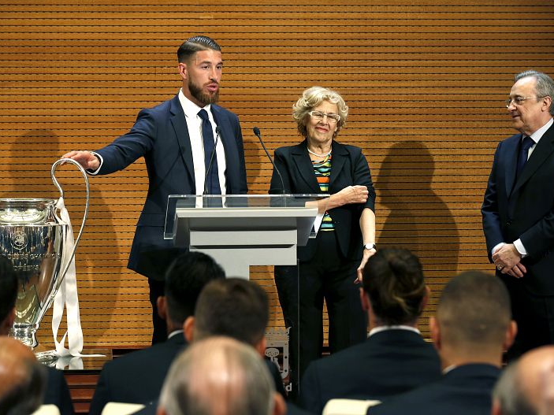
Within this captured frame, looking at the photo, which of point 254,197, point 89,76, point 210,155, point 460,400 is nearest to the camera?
point 460,400

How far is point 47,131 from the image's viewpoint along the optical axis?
36.0 feet

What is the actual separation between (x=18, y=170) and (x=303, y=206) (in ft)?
15.6

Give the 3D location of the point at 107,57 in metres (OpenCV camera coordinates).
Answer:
(-1.10, -0.98, 10.97)

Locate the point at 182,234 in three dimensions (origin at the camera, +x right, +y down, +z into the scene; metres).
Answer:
(-0.38, 0.11, 6.84)

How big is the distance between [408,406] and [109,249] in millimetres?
7386

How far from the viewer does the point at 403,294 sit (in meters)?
5.20

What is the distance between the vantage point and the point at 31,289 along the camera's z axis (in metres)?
8.41

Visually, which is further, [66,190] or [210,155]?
[66,190]

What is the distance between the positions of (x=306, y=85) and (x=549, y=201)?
110 inches

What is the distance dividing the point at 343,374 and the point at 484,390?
0.97m

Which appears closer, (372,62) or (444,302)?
(444,302)

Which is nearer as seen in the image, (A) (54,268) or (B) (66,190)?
(A) (54,268)

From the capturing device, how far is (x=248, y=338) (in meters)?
4.22

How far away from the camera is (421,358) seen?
4.93 meters

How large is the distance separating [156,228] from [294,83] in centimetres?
317

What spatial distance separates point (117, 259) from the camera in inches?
435

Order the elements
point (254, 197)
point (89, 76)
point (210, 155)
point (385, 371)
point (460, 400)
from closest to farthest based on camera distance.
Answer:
point (460, 400) → point (385, 371) → point (254, 197) → point (210, 155) → point (89, 76)

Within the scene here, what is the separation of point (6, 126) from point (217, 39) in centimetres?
148

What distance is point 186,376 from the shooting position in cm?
276

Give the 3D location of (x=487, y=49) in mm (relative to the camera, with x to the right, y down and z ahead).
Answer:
(1398, -1052, 11254)

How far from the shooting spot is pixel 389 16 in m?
11.2

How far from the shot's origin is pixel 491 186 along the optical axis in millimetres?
9269
